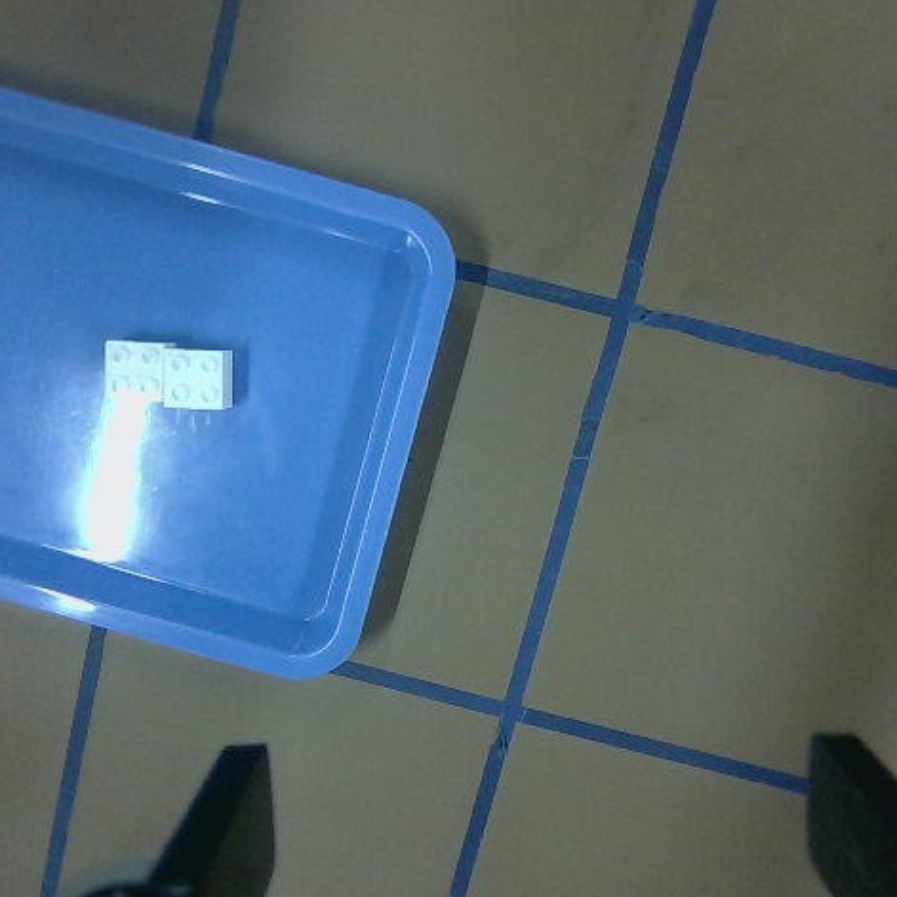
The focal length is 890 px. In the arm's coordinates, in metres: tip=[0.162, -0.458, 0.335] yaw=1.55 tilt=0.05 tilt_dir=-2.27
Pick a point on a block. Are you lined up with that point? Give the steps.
Block: pixel (195, 374)
Spot straight below the gripper: (516, 494)
Error right in the picture ≈ -0.171 m
Error up in the picture ≈ 0.071 m
Picture right, in the arm's axes = (cos(yaw), sin(yaw)) = (cos(1.55), sin(1.55)) = (0.021, 1.000)
Picture up, in the arm's axes = (-sin(yaw), cos(yaw)) = (-1.000, 0.021)
Move = error right * picture right + error up * picture up = -0.171 * (0.021, 1.000) + 0.071 * (-1.000, 0.021) = (-0.075, -0.170) m
New position = tip + move = (0.162, -0.458) + (-0.075, -0.170) = (0.087, -0.628) m
Distance to move = sqrt((-0.075)^2 + (-0.170)^2) = 0.186 m
Lined up (within 0.02 m)? 0.186 >= 0.02, so no
